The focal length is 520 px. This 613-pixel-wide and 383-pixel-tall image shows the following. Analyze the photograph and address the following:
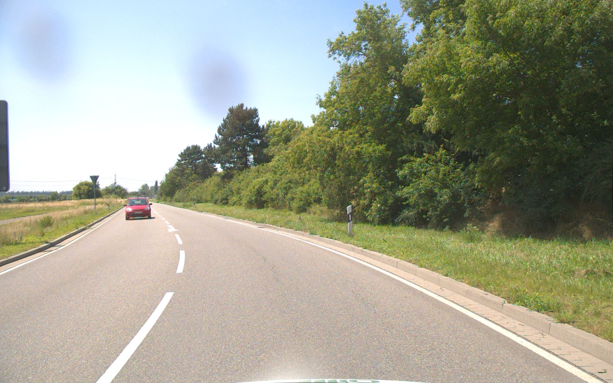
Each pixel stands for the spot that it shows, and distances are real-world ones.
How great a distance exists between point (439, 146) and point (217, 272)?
44.5 ft

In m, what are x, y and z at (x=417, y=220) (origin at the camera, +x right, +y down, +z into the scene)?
(4.28, 1.22, 20.86)

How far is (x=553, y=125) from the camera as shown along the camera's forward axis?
15.1 metres

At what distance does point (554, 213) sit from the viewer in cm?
1473

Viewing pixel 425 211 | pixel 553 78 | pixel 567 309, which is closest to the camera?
pixel 567 309

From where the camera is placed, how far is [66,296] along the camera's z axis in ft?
27.4

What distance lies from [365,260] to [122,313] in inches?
241

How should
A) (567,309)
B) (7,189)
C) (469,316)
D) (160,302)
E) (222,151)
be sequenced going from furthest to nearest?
(222,151) → (7,189) → (160,302) → (469,316) → (567,309)

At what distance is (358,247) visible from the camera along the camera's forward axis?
13.4 meters

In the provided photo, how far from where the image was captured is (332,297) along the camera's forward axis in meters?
7.69

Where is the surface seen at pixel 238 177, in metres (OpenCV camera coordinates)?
(-8.69, -1.25, 61.85)

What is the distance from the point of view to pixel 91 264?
479 inches

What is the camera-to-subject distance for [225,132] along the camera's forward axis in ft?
224

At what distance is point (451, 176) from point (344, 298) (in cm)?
1290

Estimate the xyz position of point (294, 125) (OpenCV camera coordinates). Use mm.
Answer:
(-2312, -8098, 69374)

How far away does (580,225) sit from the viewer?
14.2m

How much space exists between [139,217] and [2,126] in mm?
18264

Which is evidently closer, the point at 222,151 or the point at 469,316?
the point at 469,316

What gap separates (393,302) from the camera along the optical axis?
23.7ft

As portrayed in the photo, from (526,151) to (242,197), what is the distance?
145ft

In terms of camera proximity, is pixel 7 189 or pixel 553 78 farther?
pixel 7 189

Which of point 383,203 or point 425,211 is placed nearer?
point 425,211

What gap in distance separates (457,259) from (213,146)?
60.9 meters
